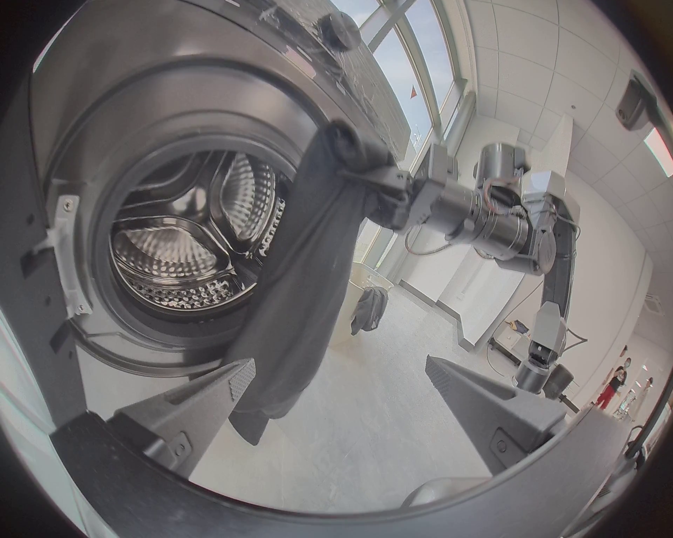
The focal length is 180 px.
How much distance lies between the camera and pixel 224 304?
1.107 feet

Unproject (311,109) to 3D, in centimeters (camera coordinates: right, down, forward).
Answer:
(-3.1, -20.0, 18.1)

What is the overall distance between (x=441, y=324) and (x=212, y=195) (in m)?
2.207

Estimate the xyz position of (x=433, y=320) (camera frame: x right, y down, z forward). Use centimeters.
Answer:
(108.0, 57.0, 183.0)

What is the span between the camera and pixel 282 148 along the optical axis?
19.4 centimetres

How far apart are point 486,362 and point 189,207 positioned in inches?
96.11

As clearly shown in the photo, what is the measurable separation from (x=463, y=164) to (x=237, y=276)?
8.392 ft

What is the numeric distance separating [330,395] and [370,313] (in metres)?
0.359

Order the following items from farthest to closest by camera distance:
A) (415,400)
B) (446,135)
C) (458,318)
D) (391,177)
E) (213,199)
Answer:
(458,318) > (446,135) > (415,400) > (213,199) > (391,177)

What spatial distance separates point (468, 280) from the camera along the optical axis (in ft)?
6.612

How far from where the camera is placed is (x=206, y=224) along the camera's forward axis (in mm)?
420

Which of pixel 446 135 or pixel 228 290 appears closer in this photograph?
pixel 228 290

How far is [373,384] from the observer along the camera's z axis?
29.04 inches

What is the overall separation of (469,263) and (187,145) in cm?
258.3

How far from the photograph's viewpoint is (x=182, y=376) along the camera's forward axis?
23.4cm

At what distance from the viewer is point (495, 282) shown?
63.73 inches

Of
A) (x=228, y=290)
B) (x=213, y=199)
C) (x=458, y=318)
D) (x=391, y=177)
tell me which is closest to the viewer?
(x=391, y=177)

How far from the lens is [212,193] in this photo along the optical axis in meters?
0.388

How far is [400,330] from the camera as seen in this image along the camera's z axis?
1.331 metres

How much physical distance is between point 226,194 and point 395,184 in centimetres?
45.2

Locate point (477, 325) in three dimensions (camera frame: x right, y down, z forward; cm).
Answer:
(136.3, 54.7, 144.1)

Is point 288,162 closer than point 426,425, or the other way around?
point 288,162
